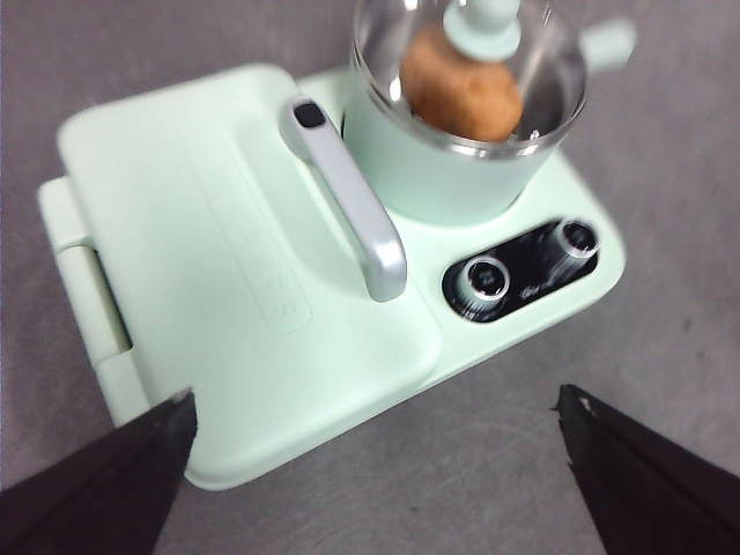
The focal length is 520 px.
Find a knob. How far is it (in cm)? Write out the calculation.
Location: (483, 280)
Edge pixels: (464, 302), (502, 263)
Size in pixels = sqrt((502 - 464)^2 + (302 - 263)^2) = 54 px
Actual size: about 3.7 cm
Depth = focal length * actual size / size in pixels = 520 * 3.7 / 54 = 35.6 cm
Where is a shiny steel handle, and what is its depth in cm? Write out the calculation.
Location: (309, 133)
Edge pixels: (292, 99), (400, 293)
Size in pixels = sqrt((400 - 292)^2 + (293 - 99)^2) = 222 px
Actual size: about 13.9 cm
Depth = focal length * actual size / size in pixels = 520 * 13.9 / 222 = 32.6 cm
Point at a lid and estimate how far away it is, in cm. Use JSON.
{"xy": [535, 43], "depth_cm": 38.9}
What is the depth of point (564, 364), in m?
0.422
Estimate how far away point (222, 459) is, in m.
0.271
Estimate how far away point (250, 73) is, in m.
0.382
